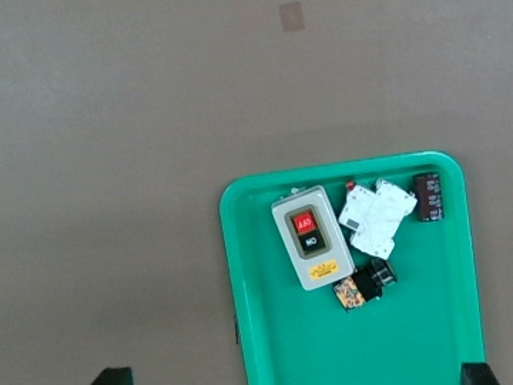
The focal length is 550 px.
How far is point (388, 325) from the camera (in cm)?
63.1
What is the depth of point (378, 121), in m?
0.606
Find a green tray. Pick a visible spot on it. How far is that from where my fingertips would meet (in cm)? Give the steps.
Where the fingertips would meet: pixel (300, 376), depth ≈ 16.4 cm
Green tray: pixel (356, 382), depth ≈ 63.8 cm
Forward = object depth − fingertip depth = 63.8 − 16.4 = 47.4 cm
Right of the fingertips ≈ 3.6 cm
Down from the fingertips ≈ 18.7 cm
Distance = √(forward² + right² + down²) = √(47.4² + 3.6² + 18.7²) = 51.1 cm
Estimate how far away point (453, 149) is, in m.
0.611
